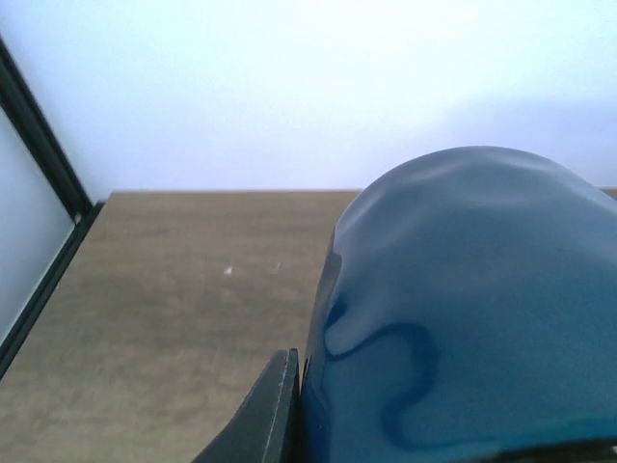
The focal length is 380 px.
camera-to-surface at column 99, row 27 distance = 42.5 centimeters
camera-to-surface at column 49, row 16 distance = 41.6 centimeters
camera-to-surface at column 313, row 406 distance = 7.7 centimeters
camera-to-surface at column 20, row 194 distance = 49.8 centimeters
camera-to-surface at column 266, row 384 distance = 7.2 centimeters
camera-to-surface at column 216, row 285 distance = 46.6 centimeters
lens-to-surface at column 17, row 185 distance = 49.2 centimeters
